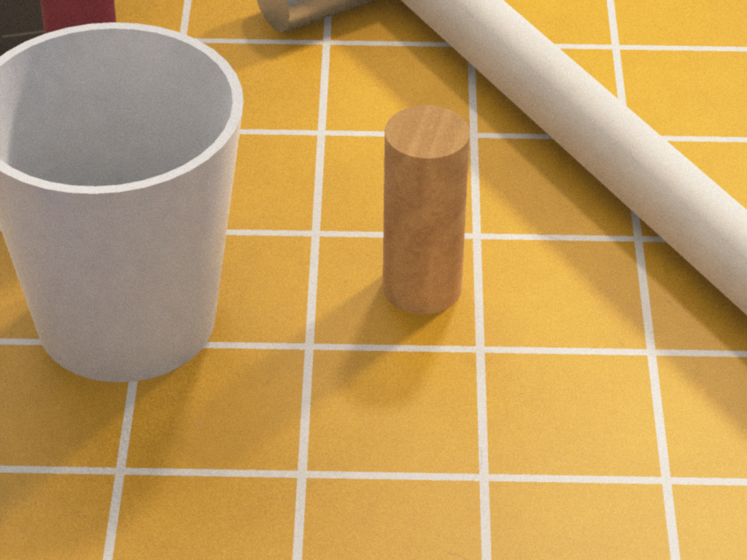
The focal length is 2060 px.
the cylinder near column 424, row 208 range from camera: 0.617 m
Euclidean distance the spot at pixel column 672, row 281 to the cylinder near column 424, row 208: 0.093 m
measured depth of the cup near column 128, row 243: 0.575 m
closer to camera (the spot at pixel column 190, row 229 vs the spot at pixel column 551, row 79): the spot at pixel column 190, row 229
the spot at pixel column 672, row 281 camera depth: 0.659 m
